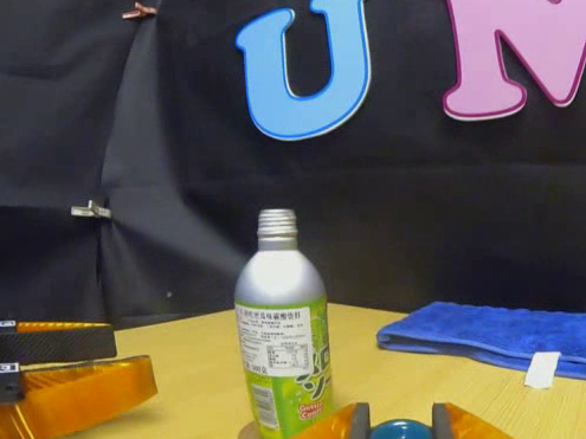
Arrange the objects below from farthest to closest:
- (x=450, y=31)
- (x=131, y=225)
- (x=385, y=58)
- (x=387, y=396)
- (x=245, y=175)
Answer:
(x=131, y=225) → (x=245, y=175) → (x=385, y=58) → (x=450, y=31) → (x=387, y=396)

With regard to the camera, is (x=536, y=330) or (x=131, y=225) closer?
(x=536, y=330)

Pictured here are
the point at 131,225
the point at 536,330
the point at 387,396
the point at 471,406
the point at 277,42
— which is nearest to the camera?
the point at 471,406

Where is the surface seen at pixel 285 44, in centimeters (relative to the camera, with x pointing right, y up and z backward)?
(-3.8, 41.3, -72.2)

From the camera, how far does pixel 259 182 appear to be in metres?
0.834

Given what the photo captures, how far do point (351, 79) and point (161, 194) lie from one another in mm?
725

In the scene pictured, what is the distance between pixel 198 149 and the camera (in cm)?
100.6

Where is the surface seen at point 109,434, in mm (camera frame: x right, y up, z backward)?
(-183, -204, -259)

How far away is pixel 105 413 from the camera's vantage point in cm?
15.3

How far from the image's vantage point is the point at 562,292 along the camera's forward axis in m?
0.422

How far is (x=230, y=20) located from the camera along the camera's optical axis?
0.863 meters

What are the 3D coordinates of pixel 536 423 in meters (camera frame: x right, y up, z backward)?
(0.188, -0.193, -0.220)

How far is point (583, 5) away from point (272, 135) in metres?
0.626

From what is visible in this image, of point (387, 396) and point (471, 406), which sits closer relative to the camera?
point (471, 406)

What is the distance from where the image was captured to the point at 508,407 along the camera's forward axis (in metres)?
0.259

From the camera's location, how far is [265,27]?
75.9cm

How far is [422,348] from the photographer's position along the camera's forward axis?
0.435 metres

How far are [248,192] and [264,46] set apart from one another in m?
0.374

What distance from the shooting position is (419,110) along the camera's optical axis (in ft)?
1.774

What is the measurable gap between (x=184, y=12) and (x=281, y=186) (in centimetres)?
83.2

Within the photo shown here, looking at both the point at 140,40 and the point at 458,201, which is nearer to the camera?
the point at 458,201

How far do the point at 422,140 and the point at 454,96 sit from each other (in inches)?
3.66

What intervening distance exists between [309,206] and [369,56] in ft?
1.112
